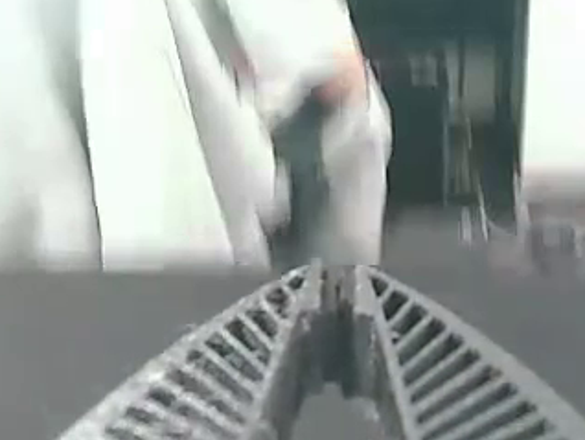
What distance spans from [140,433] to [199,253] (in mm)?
693

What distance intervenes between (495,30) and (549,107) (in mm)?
205

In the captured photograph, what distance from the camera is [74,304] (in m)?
0.577

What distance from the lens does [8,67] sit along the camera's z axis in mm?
742

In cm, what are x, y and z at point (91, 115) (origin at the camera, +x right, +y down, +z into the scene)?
(-17.6, -9.3, 75.6)

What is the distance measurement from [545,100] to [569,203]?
0.718 feet

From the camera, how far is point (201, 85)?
0.767m

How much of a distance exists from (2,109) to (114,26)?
0.127 meters

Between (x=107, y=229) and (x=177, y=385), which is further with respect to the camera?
(x=107, y=229)

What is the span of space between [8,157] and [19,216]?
0.195 ft

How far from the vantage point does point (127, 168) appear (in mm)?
751

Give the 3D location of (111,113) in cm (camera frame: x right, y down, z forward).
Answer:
(-15.6, -9.3, 74.0)

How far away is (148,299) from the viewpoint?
22.32 inches

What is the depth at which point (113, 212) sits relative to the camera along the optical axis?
2.518ft

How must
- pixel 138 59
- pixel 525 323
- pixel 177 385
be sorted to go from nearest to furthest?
1. pixel 177 385
2. pixel 525 323
3. pixel 138 59

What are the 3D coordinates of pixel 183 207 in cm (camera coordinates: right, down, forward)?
(-9.7, -1.2, 76.6)

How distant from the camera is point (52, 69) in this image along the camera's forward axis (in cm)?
74.9

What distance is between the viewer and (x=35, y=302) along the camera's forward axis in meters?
0.586

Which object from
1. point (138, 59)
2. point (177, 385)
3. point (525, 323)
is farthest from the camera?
point (138, 59)

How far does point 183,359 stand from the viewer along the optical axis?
0.341 ft

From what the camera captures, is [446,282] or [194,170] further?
[194,170]

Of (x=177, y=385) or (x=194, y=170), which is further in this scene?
(x=194, y=170)

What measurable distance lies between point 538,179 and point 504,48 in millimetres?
301
